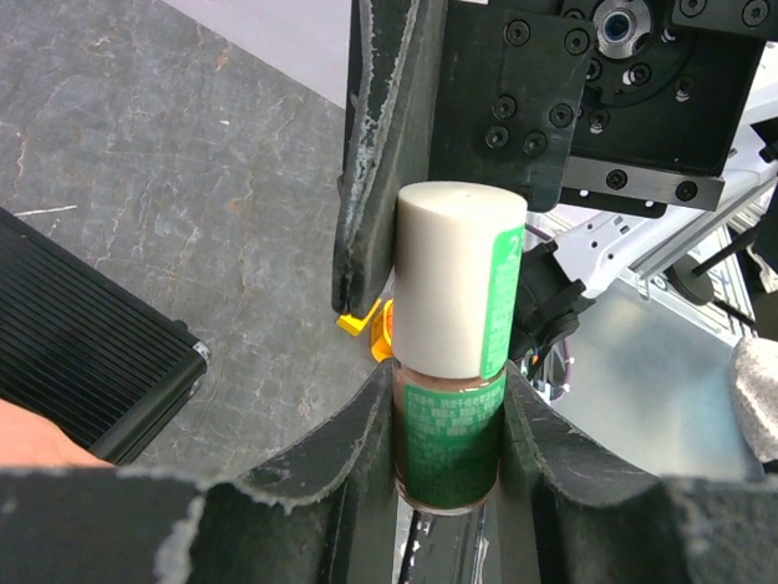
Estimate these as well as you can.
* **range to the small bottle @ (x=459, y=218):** 3 in
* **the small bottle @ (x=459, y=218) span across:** 1 in
